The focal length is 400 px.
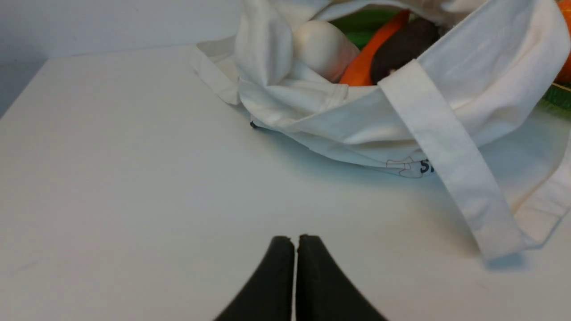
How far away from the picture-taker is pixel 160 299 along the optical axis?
0.859 feet

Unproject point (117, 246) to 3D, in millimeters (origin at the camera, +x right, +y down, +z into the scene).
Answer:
(-125, 60, 297)

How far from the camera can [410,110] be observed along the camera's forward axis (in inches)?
9.27

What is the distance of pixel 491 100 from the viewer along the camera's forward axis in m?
0.243

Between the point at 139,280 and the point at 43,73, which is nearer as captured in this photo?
the point at 139,280

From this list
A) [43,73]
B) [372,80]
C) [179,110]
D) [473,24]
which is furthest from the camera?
[43,73]

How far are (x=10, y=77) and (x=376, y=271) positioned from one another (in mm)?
527

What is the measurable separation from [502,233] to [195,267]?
200 millimetres

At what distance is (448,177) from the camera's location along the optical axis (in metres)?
0.239

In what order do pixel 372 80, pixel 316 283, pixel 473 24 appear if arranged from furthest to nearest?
pixel 372 80 → pixel 473 24 → pixel 316 283

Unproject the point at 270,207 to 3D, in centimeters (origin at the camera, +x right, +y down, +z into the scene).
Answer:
(-1.4, 3.3, 31.8)

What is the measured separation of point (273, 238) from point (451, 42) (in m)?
0.170

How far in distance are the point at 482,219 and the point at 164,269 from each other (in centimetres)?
21.0

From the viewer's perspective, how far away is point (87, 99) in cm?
46.6

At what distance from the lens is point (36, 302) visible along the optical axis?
0.264 meters

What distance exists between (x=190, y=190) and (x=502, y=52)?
9.79 inches

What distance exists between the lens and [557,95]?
37.0cm

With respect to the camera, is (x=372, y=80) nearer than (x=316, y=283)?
No

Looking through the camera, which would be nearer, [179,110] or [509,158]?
[509,158]

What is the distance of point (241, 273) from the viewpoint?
0.273 m

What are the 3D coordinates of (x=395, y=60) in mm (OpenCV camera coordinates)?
(83, -81, 313)

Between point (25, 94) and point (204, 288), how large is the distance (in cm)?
37.6

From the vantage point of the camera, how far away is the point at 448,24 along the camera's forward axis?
35.0 centimetres
